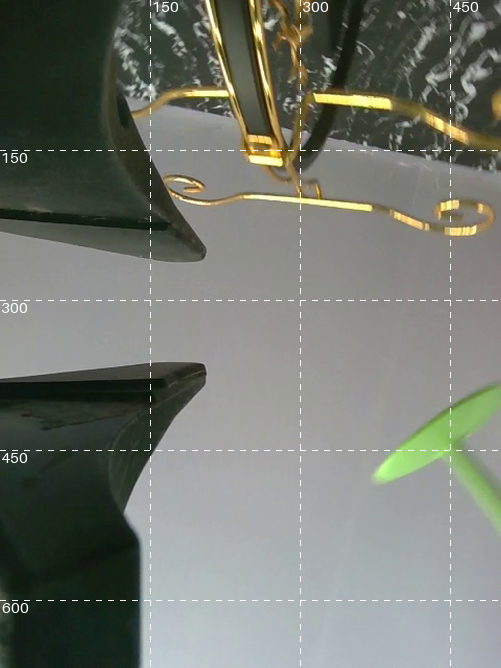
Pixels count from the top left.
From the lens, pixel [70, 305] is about 0.723 m away.
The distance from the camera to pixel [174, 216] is 0.112 m.
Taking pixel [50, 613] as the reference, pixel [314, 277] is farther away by 0.670 m.
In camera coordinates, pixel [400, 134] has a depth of 0.625 m.
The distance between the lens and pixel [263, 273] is 0.706 m.
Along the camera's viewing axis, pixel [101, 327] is 0.719 m out.
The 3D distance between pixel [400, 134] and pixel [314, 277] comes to 0.253 m.
